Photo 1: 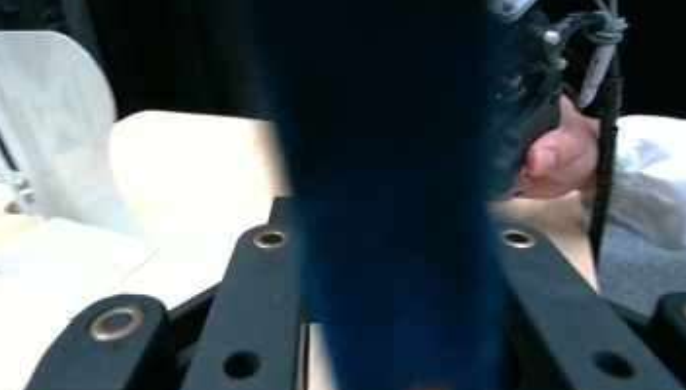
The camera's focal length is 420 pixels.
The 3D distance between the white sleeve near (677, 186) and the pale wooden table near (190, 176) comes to 43 centimetres.
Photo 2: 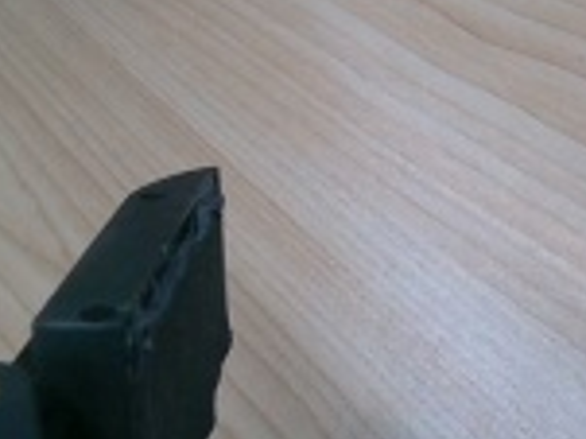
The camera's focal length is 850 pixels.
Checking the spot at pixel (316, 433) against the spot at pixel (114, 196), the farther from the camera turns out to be the spot at pixel (114, 196).
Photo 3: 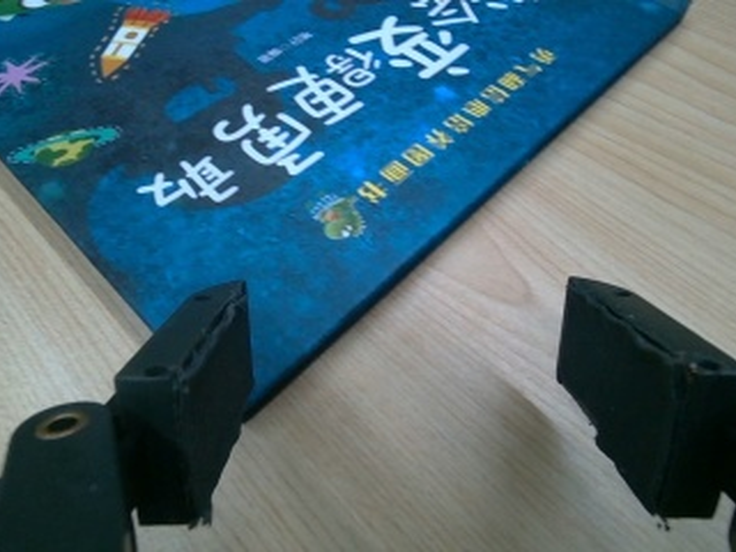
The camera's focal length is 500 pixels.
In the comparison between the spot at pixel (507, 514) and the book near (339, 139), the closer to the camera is the spot at pixel (507, 514).
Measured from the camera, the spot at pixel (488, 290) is 13 centimetres away.
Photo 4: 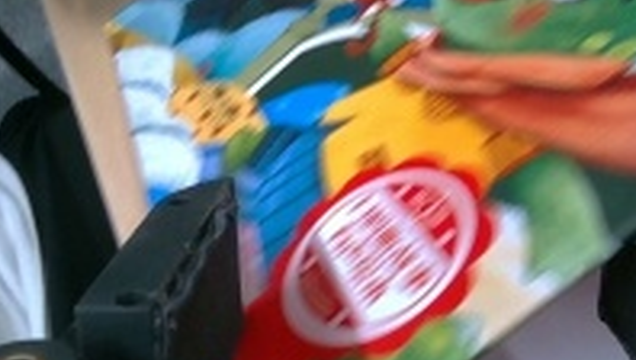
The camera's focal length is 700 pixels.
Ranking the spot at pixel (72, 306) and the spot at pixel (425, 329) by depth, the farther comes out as the spot at pixel (72, 306).
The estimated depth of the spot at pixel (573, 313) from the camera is 15 centimetres.
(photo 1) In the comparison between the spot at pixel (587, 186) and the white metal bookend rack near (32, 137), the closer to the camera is the spot at pixel (587, 186).
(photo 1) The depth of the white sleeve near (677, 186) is 29 centimetres.
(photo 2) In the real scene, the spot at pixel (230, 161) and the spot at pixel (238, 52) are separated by 3 centimetres, point to point.
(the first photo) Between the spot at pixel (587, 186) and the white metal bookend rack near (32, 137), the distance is 44 centimetres.
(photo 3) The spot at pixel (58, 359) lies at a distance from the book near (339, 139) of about 10 centimetres.
